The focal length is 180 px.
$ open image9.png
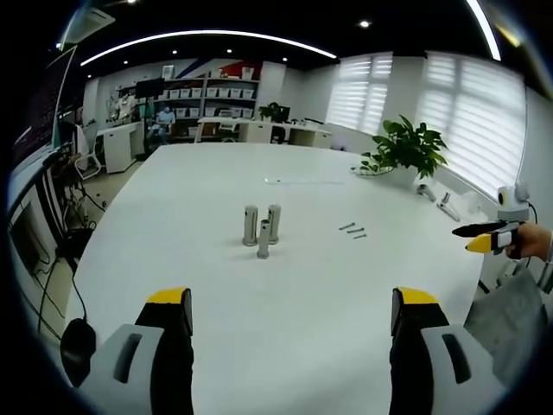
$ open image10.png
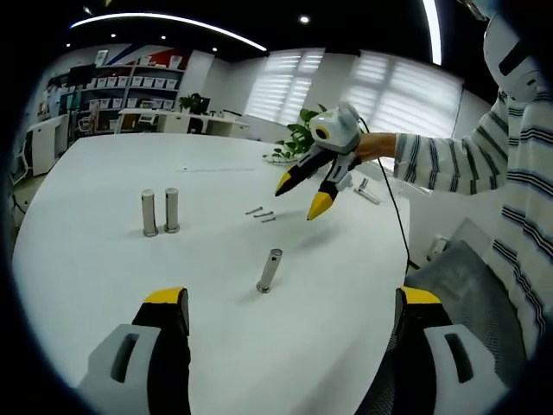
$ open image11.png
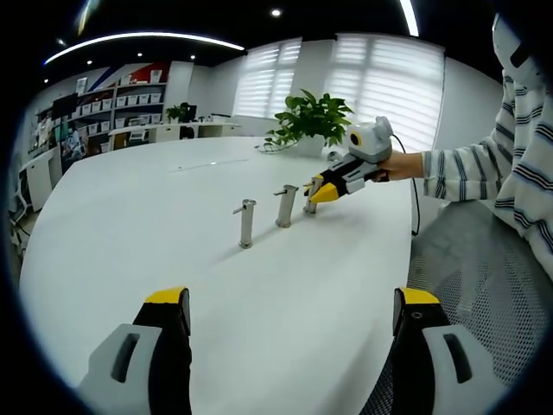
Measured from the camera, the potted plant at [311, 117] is 797 mm away.
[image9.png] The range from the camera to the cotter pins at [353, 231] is 377 mm.
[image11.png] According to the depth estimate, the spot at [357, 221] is 358 mm from the camera.
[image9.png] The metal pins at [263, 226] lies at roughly 250 mm from the camera.
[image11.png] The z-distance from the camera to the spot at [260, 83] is 3068 mm.
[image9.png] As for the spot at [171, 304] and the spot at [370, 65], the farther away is the spot at [370, 65].
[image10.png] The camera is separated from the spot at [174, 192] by 213 mm.
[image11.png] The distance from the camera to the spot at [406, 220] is 427 mm.
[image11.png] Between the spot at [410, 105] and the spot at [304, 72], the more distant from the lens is the spot at [304, 72].
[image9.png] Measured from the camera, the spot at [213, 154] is 717 mm away.
